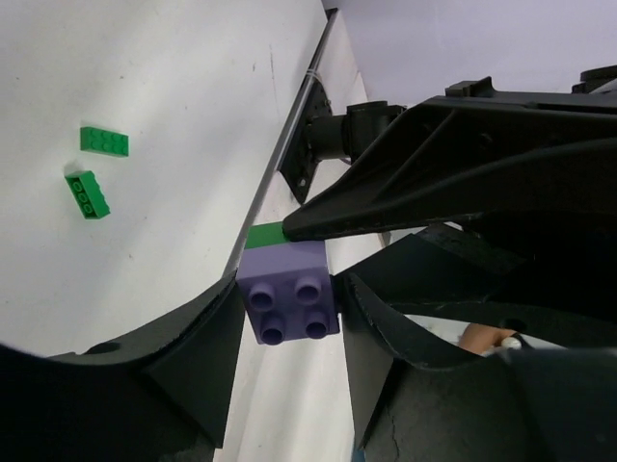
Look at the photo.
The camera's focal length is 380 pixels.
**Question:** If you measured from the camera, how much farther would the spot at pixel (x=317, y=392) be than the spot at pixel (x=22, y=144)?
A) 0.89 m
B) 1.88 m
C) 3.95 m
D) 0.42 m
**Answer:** D

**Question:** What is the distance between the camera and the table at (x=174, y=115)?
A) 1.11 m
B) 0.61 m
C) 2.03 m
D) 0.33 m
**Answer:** D

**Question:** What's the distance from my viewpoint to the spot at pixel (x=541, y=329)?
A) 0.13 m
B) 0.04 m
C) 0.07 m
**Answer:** A

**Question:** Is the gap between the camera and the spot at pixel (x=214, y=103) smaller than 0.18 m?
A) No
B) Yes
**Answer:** A

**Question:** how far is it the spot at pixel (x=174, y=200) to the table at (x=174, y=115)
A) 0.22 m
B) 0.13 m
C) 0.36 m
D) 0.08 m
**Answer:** D

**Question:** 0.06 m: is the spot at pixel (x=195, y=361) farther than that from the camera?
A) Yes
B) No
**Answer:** A

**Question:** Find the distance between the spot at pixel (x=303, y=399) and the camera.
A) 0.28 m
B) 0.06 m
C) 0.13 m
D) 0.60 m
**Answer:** D

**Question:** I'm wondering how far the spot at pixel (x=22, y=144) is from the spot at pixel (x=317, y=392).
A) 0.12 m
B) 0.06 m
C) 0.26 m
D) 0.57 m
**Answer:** D

